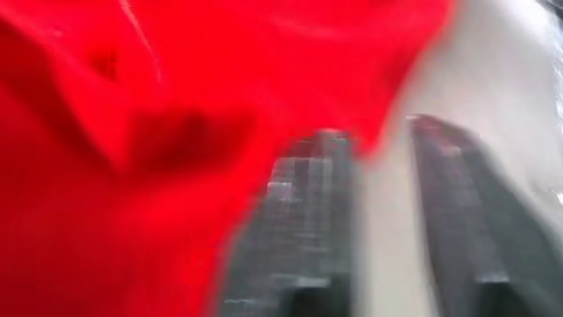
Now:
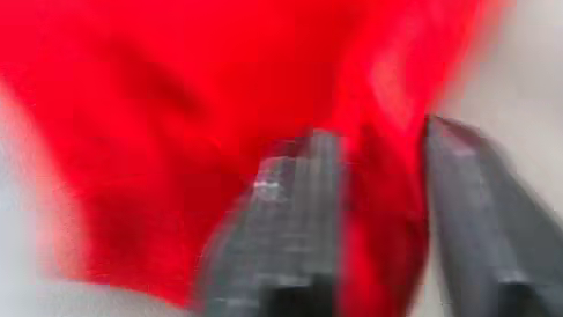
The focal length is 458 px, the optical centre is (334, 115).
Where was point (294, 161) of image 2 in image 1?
on the gripper
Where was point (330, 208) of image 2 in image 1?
on the gripper
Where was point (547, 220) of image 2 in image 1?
on the gripper
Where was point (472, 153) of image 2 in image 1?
on the gripper
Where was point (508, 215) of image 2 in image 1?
on the gripper
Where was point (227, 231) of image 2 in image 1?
on the gripper
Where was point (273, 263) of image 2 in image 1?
on the gripper
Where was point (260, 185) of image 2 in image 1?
on the gripper
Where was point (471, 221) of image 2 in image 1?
on the gripper
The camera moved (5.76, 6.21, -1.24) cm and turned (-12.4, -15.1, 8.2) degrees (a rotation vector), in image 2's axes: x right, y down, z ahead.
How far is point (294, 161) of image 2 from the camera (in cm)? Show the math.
Match in image 1: it moves with the camera, so can't triangulate
Estimated depth ≈ 7.2 cm
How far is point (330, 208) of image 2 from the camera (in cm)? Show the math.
Match in image 1: it moves with the camera, so can't triangulate
Estimated depth ≈ 6.4 cm
